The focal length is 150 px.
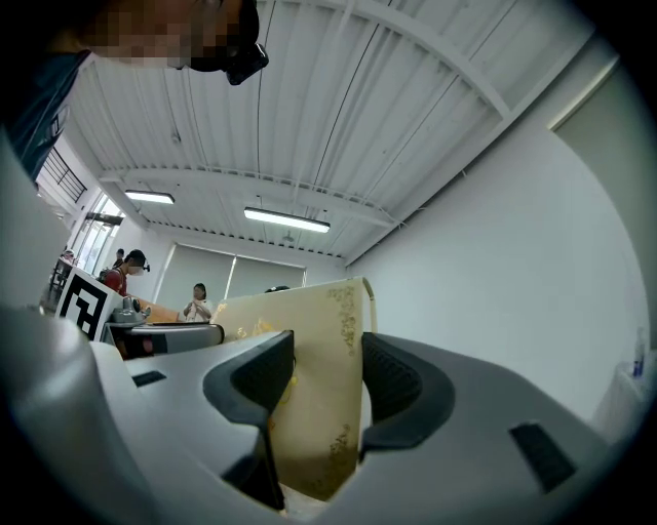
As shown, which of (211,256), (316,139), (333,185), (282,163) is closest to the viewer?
(316,139)

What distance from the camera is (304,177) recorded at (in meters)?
1.72

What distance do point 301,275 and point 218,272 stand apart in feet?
6.34

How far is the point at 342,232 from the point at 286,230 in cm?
104.7

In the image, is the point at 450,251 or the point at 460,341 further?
the point at 450,251

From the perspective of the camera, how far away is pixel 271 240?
10.699 feet

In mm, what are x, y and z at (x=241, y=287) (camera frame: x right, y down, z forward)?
(-1967, 567, 3148)

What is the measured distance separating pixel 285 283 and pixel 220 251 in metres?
1.71

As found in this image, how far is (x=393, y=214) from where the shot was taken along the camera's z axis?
211.4cm

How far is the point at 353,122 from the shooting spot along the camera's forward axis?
1.09 m

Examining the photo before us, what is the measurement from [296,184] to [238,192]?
0.82m

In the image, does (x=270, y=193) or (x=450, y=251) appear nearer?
(x=450, y=251)

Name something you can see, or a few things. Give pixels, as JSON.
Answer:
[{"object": "book", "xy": [314, 399]}]

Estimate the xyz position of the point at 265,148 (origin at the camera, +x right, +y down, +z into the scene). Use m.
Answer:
(-0.684, -1.199, 1.345)

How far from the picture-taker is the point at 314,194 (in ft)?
6.17

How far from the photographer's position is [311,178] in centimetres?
173.1

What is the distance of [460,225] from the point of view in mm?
1268

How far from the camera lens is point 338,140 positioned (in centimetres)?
127.6
